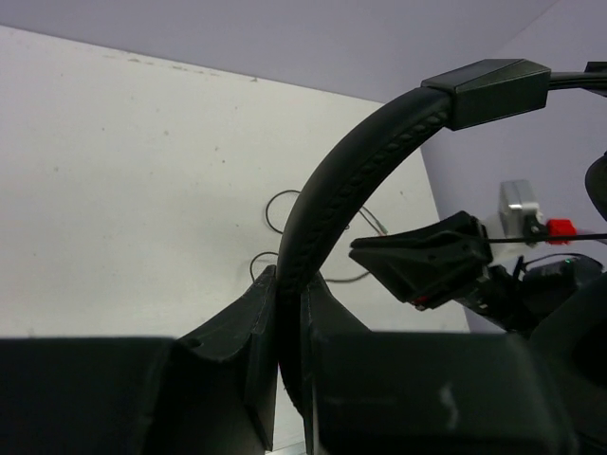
The distance between the lens and the spot at 88,252 is 529 mm.
The distance from the camera to the spot at 484,290 is 355 mm.
As the crow flies, the spot at 324,124 to the spot at 468,282 is 574 mm.
From the camera's viewpoint, the closer of the spot at 468,282 and the spot at 324,124 is the spot at 468,282.
Given the spot at 94,269 and the spot at 320,227, the farther one from the lens is the spot at 94,269.
The spot at 484,290 and the spot at 320,227 are 308 mm apart.
The picture puts the spot at 145,197 at a depth of 593 mm.
